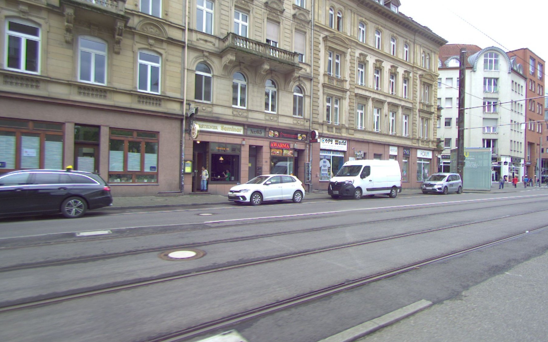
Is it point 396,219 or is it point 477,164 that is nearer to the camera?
point 396,219

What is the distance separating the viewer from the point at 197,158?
18.9 m

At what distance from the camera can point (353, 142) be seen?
25139mm

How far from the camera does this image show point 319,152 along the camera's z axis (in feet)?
76.0

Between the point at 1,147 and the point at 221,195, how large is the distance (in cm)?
961

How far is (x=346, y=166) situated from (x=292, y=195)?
6.50 m

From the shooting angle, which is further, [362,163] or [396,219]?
[362,163]

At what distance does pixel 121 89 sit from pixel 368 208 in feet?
42.1

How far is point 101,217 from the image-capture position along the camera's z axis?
9000 mm

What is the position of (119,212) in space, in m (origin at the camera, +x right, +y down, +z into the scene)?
(-5.26, 1.36, 10.24)

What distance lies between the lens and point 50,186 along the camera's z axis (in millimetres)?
9060

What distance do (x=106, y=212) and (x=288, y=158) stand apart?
1361 centimetres

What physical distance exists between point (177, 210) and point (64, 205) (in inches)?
134

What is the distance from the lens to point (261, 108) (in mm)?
19811

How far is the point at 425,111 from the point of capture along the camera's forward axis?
3196 centimetres

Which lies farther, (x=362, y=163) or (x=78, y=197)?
(x=362, y=163)

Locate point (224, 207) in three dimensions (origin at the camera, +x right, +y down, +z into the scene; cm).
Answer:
(-196, 139, 1209)

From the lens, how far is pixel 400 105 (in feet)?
95.6

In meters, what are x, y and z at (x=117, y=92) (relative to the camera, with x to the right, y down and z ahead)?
(-7.72, -3.71, 14.83)

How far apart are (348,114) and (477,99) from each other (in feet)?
104

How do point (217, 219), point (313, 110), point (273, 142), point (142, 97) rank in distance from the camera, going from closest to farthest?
point (217, 219) → point (142, 97) → point (273, 142) → point (313, 110)

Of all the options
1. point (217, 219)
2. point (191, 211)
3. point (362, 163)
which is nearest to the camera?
point (217, 219)

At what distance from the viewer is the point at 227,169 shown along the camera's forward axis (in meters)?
19.7
